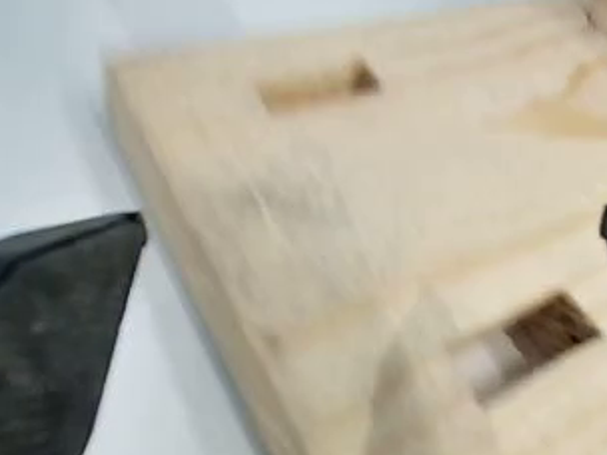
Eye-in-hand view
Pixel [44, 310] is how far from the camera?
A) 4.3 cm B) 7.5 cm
B
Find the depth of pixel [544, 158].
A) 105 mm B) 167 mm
B
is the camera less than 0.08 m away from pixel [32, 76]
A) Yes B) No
B
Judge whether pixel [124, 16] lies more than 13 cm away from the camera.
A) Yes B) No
A
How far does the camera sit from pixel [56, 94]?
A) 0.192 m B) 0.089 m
A
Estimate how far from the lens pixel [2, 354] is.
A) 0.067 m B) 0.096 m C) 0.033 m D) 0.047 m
A
